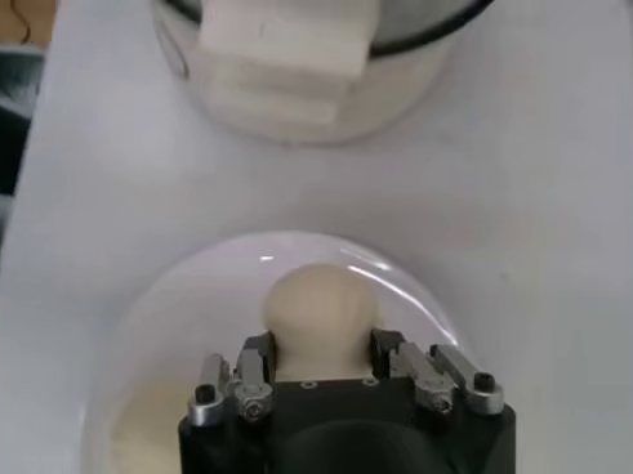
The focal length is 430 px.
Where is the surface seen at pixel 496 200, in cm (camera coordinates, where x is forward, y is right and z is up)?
(41.5, 17.4, 3.5)

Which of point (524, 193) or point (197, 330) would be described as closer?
point (197, 330)

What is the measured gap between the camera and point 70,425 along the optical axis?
326 millimetres

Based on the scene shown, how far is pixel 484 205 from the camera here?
41.2cm

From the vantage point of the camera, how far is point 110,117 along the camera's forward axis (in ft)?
1.266

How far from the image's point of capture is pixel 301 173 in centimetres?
39.7

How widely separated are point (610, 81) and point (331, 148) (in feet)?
1.035

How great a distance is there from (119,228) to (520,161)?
385mm

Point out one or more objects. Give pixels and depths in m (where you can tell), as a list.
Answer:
- plate (151,335): 0.335 m
- baozi (319,312)

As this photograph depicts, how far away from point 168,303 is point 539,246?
34.3 centimetres

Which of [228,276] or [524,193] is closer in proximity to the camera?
[228,276]

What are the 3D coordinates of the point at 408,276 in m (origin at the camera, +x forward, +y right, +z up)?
(0.370, 0.079, -0.034)

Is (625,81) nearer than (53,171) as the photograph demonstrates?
No

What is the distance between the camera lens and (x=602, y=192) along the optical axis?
0.431 m

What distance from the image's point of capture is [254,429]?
0.139m

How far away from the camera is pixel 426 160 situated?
41.6cm

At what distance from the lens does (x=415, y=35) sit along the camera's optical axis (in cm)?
26.4

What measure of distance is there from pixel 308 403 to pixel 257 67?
6.25 inches
